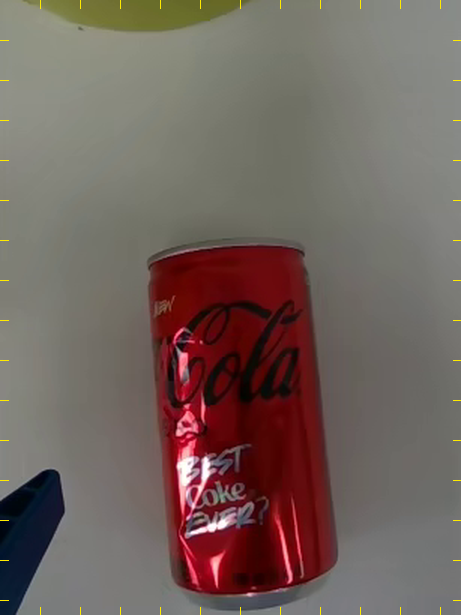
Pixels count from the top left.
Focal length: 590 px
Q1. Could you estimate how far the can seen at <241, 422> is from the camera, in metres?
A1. It's roughly 0.16 m from the lens.

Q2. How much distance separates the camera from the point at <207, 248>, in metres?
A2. Roughly 0.17 m from the viewpoint.

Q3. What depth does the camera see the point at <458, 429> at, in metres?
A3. It's roughly 0.21 m from the lens.

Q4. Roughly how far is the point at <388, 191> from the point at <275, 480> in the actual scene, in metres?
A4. It comes to 0.12 m.

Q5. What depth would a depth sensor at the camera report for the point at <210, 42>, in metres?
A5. Looks like 0.23 m.

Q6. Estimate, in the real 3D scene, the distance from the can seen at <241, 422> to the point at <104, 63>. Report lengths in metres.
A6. About 0.16 m, straight-line.

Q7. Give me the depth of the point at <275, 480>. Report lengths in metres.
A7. Close to 0.16 m.

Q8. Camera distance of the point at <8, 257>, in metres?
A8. The point at <8, 257> sits about 0.23 m away.

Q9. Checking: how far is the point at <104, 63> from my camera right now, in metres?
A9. Its depth is about 0.24 m.

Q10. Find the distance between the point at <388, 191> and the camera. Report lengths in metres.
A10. Its depth is about 0.22 m.

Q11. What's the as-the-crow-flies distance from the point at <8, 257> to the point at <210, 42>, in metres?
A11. approx 0.11 m

